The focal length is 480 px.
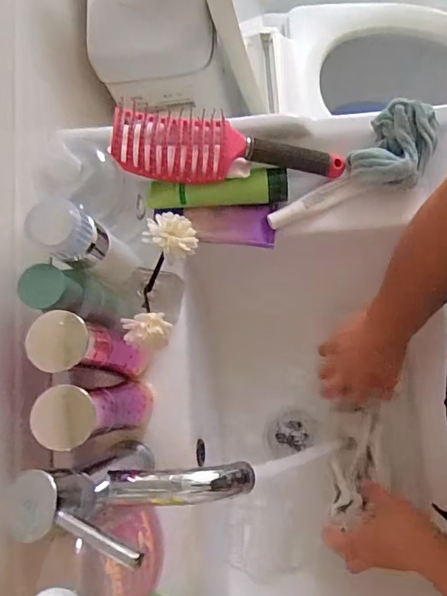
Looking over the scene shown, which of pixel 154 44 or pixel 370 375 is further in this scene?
pixel 154 44

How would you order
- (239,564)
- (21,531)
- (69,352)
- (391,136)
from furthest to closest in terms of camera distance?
(239,564)
(391,136)
(69,352)
(21,531)

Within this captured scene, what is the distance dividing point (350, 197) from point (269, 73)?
61.6cm

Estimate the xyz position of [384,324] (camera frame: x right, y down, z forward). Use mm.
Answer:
(168, 26, 465)

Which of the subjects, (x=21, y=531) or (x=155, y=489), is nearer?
(x=21, y=531)

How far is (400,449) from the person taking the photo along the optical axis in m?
0.593

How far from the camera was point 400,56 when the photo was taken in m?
0.958

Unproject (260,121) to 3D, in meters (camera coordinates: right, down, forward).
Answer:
(0.047, -0.196, 0.525)

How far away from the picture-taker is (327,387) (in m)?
0.556

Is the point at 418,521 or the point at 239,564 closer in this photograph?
the point at 418,521

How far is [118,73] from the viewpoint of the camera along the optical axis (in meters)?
0.639

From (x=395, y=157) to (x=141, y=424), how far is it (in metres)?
0.390

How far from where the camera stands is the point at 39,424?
0.371 m

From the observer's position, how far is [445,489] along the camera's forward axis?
0.583 m

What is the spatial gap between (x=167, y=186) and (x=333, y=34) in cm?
67.9

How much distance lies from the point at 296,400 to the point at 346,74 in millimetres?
744

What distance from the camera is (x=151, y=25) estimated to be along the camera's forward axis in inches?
23.64

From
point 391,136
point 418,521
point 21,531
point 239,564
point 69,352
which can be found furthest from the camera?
point 239,564

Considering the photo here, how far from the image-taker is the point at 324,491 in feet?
1.976

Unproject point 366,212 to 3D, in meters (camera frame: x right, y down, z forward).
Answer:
(0.167, -0.099, 0.523)

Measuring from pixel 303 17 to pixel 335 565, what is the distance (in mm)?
981

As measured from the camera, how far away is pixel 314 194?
51.7 centimetres

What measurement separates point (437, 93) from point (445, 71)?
0.150 ft
